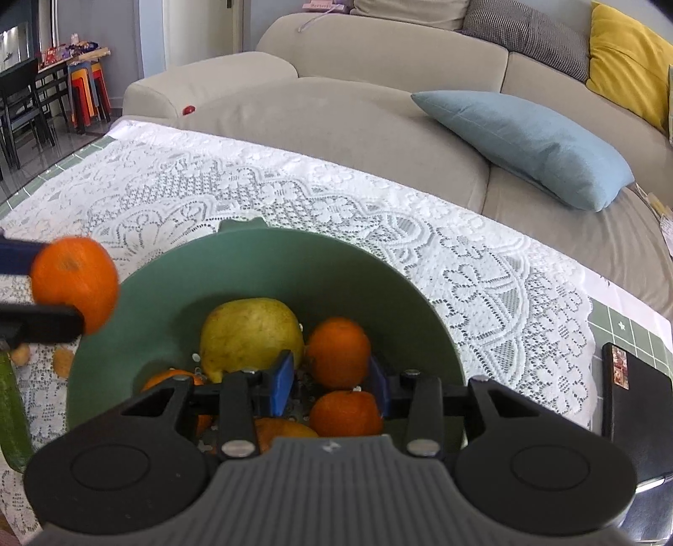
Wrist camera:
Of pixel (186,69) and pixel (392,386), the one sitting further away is pixel (186,69).
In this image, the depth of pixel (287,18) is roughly 96.3 cm.
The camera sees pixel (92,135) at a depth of 176.5 cm.
